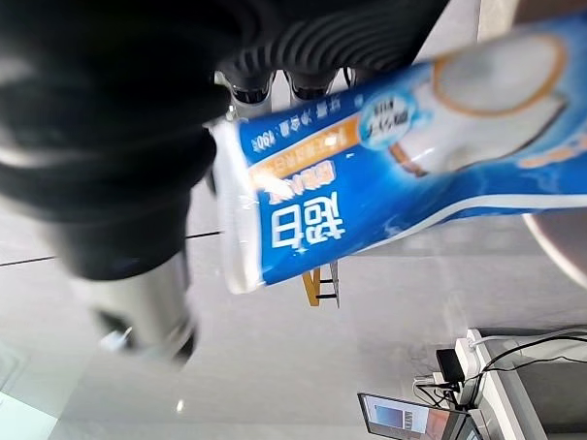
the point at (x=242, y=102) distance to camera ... 0.124 meters.
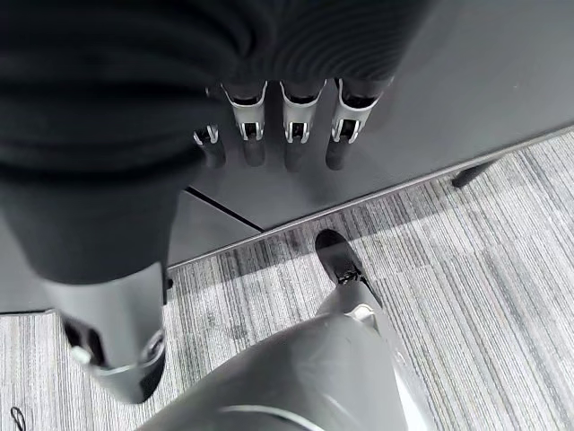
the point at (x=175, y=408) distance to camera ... 0.096 meters.
